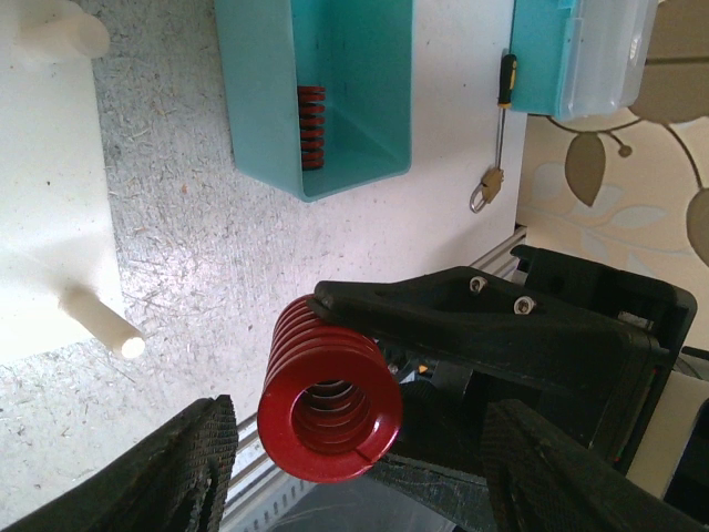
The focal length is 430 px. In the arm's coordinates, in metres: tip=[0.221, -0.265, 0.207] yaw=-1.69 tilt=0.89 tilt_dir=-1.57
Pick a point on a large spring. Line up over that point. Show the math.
Large spring: pixel (329, 405)
Where the gripper would land: (364, 423)
Offset right in the image ~ -0.001 m
Offset up in the image ~ 0.002 m
Image right, in the arm's axes = (cos(yaw), sin(yaw)) = (cos(-1.69), sin(-1.69)) = (-0.119, -0.993)
Image up, in the arm's axes = (-sin(yaw), cos(yaw)) = (0.993, -0.119)
Move = offset right * image right + offset up * image up = -0.001 * (-0.119, -0.993) + 0.002 * (0.993, -0.119) = (0.002, 0.001) m
New position = tip + move = (0.221, -0.265) + (0.002, 0.001) = (0.223, -0.264) m
Length of the move = sqrt(0.002**2 + 0.001**2) = 0.002 m
Lined up before the move (within 0.02 m)? 0.002 < 0.02, so yes
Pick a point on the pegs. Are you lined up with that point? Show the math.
Pegs: pixel (100, 327)
Where the gripper would land: (364, 423)
Offset right in the image ~ -0.005 m
Offset up in the image ~ -0.022 m, after correcting for the viewing angle (in raw pixels, the point is above the landing spot)
Image right, in the arm's axes = (cos(yaw), sin(yaw)) = (cos(-1.69), sin(-1.69)) = (-0.119, -0.993)
Image up, in the arm's axes = (-sin(yaw), cos(yaw)) = (0.993, -0.119)
Move = offset right * image right + offset up * image up = -0.005 * (-0.119, -0.993) + (-0.022) * (0.993, -0.119) = (-0.021, 0.008) m
New position = tip + move = (0.221, -0.265) + (-0.021, 0.008) = (0.200, -0.257) m
Length of the move = sqrt((-0.021)**2 + 0.008**2) = 0.022 m
Lined up (within 0.02 m)? 0.022 >= 0.02, so no
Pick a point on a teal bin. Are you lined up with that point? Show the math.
Teal bin: pixel (255, 100)
Where the gripper would land: (364, 423)
Offset right in the image ~ 0.102 m, after correcting for the viewing angle (in raw pixels, the point is left of the landing spot)
Offset up in the image ~ 0.073 m
Image right, in the arm's axes = (cos(yaw), sin(yaw)) = (cos(-1.69), sin(-1.69)) = (-0.119, -0.993)
Image up, in the arm's axes = (-sin(yaw), cos(yaw)) = (0.993, -0.119)
Move = offset right * image right + offset up * image up = 0.102 * (-0.119, -0.993) + 0.073 * (0.993, -0.119) = (0.060, -0.110) m
New position = tip + move = (0.221, -0.265) + (0.060, -0.110) = (0.281, -0.375) m
Length of the move = sqrt(0.060**2 + (-0.110)**2) = 0.125 m
Lined up (within 0.02 m)? 0.125 >= 0.02, so no
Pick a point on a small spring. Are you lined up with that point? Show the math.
Small spring: pixel (311, 128)
Where the gripper would land: (364, 423)
Offset right in the image ~ 0.150 m, after correcting for the viewing angle (in raw pixels, the point is left of the landing spot)
Offset up in the image ~ 0.056 m
Image right, in the arm's axes = (cos(yaw), sin(yaw)) = (cos(-1.69), sin(-1.69)) = (-0.119, -0.993)
Image up, in the arm's axes = (-sin(yaw), cos(yaw)) = (0.993, -0.119)
Move = offset right * image right + offset up * image up = 0.150 * (-0.119, -0.993) + 0.056 * (0.993, -0.119) = (0.038, -0.156) m
New position = tip + move = (0.221, -0.265) + (0.038, -0.156) = (0.259, -0.421) m
Length of the move = sqrt(0.038**2 + (-0.156)**2) = 0.161 m
Lined up (within 0.02 m)? 0.161 >= 0.02, so no
